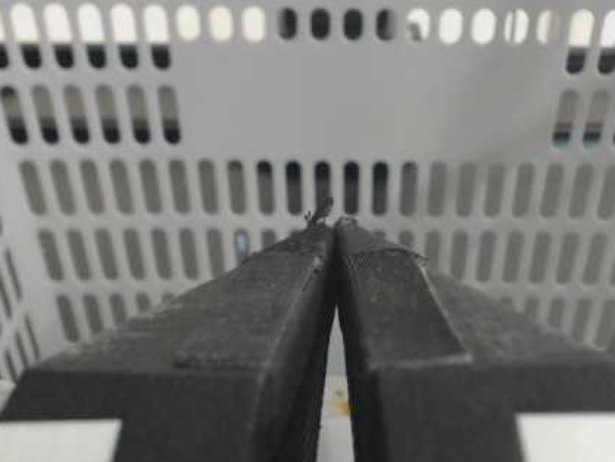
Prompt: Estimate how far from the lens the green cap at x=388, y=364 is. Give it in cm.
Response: not in frame

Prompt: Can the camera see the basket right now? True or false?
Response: true

